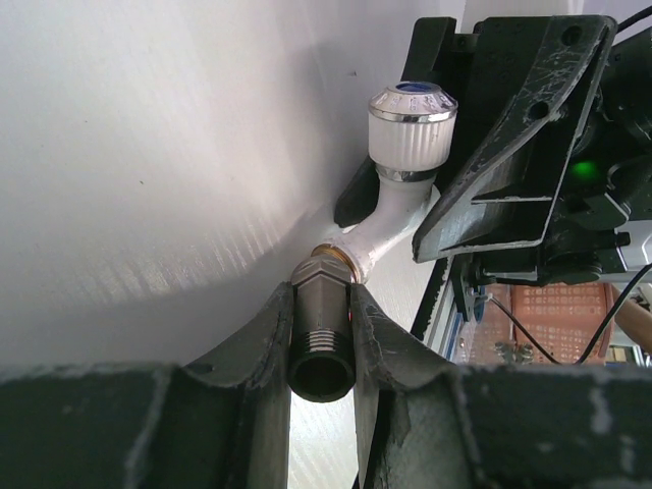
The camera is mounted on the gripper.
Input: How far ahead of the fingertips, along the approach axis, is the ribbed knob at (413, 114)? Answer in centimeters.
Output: 5.8
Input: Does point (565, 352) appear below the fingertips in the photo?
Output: yes
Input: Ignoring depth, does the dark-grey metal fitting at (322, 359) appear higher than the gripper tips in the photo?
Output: no
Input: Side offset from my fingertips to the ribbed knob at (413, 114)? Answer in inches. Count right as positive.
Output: 1.4
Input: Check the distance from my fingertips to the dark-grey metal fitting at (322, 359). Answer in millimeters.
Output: 33
